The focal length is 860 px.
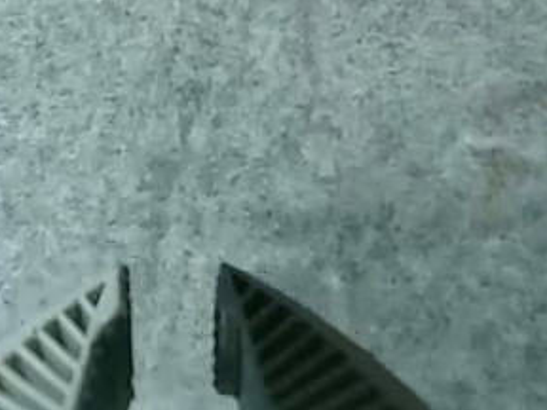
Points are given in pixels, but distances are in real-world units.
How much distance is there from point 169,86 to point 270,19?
0.087 feet

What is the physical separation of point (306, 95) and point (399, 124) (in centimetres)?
2.0

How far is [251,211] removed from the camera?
0.591ft

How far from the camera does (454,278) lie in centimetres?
17.6

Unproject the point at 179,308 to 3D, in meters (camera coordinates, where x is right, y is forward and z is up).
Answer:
(-0.019, 0.177, -0.021)

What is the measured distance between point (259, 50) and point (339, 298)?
5.6 centimetres

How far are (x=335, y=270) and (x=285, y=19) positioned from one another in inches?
2.19

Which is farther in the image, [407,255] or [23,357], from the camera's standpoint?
[407,255]

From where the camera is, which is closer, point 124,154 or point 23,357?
point 23,357

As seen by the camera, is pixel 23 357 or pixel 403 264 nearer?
pixel 23 357

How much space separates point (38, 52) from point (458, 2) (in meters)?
0.093

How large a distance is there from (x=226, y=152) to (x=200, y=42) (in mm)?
26

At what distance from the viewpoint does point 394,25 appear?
18.6 cm

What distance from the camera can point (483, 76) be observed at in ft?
0.600

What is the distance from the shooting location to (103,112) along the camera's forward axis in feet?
0.608

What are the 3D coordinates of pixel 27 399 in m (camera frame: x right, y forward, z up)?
(-0.028, 0.097, -0.022)

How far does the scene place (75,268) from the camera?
0.180 meters

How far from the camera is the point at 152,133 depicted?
7.25 inches

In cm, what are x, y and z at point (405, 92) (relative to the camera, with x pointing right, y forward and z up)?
(2.8, 18.3, 2.4)

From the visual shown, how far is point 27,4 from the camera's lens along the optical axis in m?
0.191

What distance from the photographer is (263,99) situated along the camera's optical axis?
0.604ft
